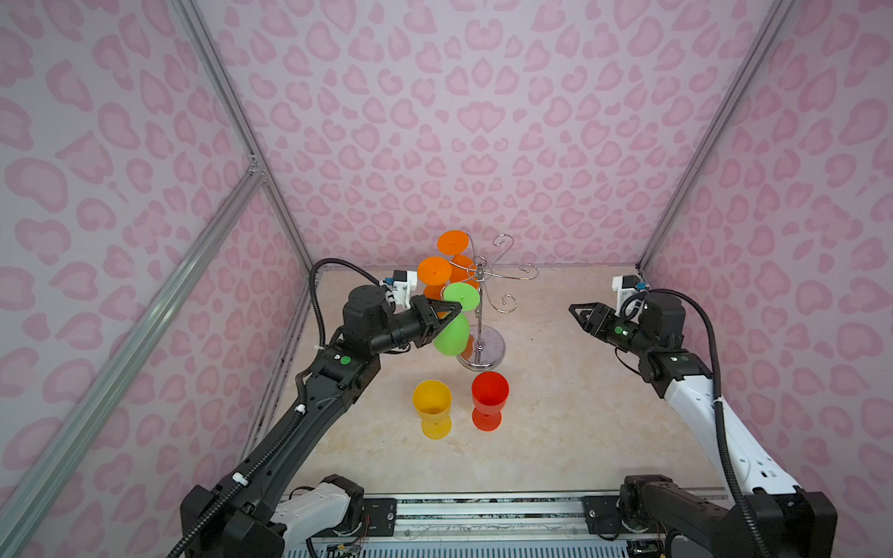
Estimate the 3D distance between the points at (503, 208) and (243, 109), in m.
0.73
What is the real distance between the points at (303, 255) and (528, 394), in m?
0.86
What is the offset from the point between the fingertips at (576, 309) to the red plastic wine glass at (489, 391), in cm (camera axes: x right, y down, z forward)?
-20.0, 17.8, -2.9
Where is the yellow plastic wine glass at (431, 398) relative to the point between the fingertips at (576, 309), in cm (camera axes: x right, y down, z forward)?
-33.2, 20.5, 1.1
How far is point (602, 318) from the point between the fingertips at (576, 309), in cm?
10.7
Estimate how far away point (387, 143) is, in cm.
93.0
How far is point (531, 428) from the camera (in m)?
0.87
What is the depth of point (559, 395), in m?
0.93
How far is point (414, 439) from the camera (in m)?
0.86
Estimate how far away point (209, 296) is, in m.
0.79
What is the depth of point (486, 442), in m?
0.85
